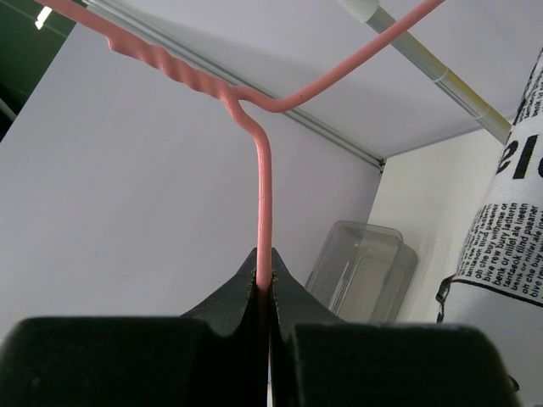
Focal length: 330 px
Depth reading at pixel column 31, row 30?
about 181.8 centimetres
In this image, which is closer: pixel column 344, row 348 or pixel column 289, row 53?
pixel column 344, row 348
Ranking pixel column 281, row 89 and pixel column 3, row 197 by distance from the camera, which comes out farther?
pixel column 281, row 89
